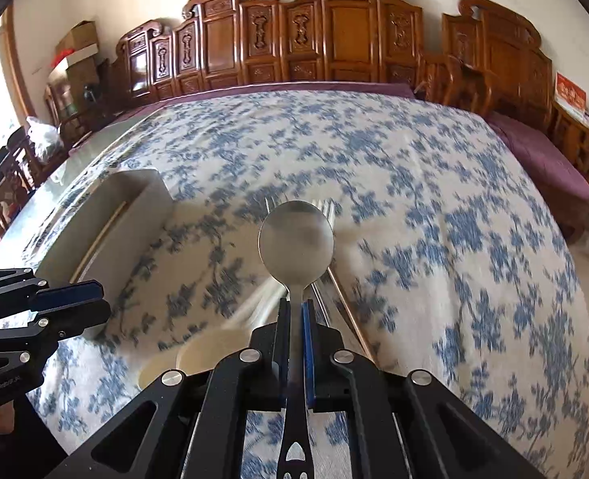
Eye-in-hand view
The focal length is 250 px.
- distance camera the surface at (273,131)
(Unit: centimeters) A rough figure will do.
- Somewhere near 41 cm.
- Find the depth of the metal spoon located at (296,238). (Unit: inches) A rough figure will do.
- About 6 in from the camera.
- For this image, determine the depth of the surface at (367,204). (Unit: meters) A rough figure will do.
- Somewhere near 0.26 m.
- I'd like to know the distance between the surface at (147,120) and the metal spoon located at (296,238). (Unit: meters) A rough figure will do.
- approx 0.75 m
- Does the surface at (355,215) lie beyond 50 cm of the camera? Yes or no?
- no
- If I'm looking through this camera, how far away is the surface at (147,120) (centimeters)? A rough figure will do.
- The surface at (147,120) sits about 61 cm away.
